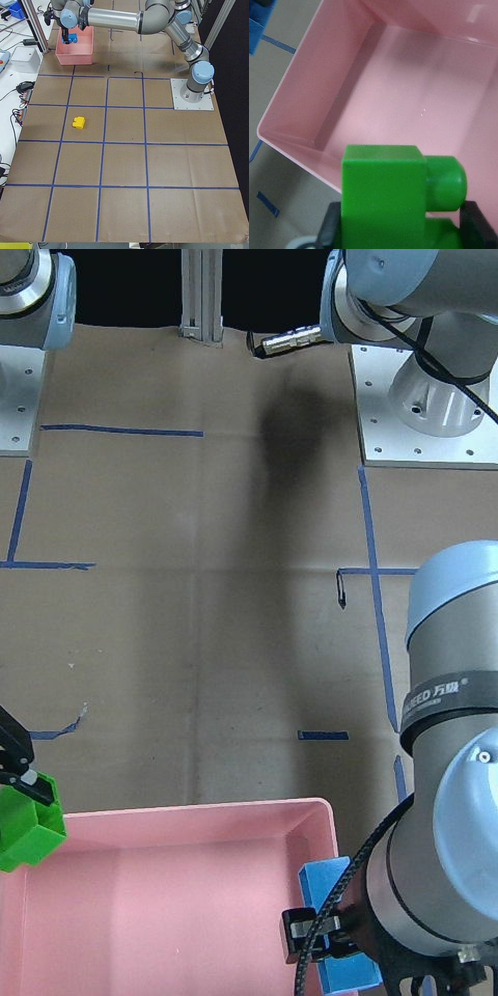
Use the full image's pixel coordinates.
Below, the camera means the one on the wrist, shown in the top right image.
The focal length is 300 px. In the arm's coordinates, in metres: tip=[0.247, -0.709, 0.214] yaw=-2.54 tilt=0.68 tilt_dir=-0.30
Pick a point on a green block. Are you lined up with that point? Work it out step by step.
Green block: at (388, 202)
Going straight down, the gripper lands at: (402, 218)
Gap right in the image ≈ 0.008 m (as if seen from straight overhead; perspective puts the point's pixel left of the landing spot)
Gap up in the image ≈ 0.004 m
Image right, in the arm's axes = (cos(yaw), sin(yaw)) = (cos(-2.54), sin(-2.54)) = (-0.824, -0.566)
Image up, in the arm's axes = (-sin(yaw), cos(yaw)) = (0.566, -0.824)
Move = gap right × image right + gap up × image up = 0.008 × (-0.824, -0.566) + 0.004 × (0.566, -0.824) = (-0.004, -0.008) m
Target = tip + move = (0.247, -0.709) + (-0.004, -0.008) = (0.243, -0.717) m
Length of the move = √((-0.004)² + (-0.008)²) = 0.009 m
Lined up (within 0.02 m)? 0.009 < 0.02, so yes
